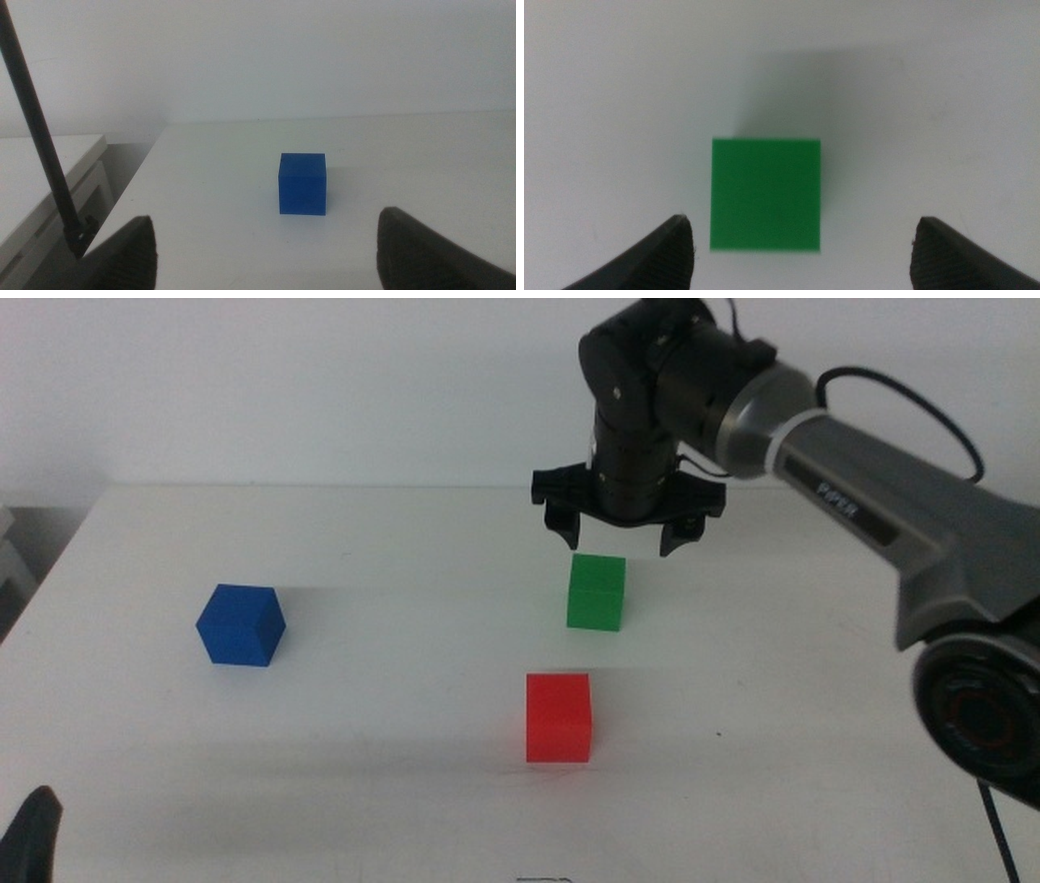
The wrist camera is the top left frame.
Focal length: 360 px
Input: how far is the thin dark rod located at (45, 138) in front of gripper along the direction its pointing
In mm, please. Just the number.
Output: 291
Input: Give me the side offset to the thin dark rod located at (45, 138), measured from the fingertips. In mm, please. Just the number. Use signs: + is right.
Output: -245
